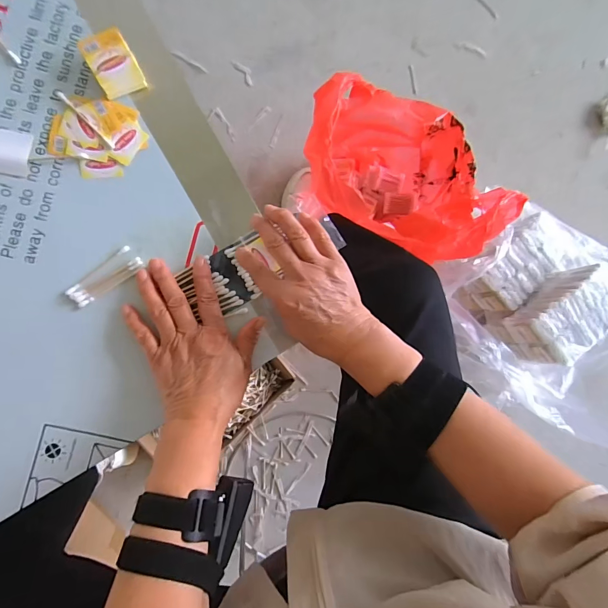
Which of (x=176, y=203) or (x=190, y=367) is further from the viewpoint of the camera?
(x=176, y=203)

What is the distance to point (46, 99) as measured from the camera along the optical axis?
350 mm

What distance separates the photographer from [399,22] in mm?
915

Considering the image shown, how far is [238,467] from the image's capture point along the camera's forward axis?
800 mm

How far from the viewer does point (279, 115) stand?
0.847 metres

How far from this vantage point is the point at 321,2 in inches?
35.14

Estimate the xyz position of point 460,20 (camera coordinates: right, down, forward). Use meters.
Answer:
(0.404, -0.731, 0.920)

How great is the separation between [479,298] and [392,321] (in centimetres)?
50.5

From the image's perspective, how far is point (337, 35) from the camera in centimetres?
88.8

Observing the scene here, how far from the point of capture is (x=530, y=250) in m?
0.748

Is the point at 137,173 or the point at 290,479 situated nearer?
the point at 137,173

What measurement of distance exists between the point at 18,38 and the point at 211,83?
565 mm

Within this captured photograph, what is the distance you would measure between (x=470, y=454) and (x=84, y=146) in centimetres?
44.4

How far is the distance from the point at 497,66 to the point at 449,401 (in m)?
1.033

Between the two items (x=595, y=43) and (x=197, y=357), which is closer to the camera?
(x=197, y=357)

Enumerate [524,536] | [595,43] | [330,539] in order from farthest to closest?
[595,43], [330,539], [524,536]

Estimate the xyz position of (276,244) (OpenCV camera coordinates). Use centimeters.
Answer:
(-2.6, -5.5, 32.9)

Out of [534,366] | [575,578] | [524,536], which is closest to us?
[575,578]

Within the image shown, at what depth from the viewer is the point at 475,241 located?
601 mm

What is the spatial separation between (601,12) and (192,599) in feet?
4.956

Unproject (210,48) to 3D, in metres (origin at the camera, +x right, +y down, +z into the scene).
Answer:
(-0.232, -0.636, 0.890)

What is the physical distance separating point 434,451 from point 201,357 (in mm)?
219

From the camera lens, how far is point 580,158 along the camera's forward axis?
0.969 meters
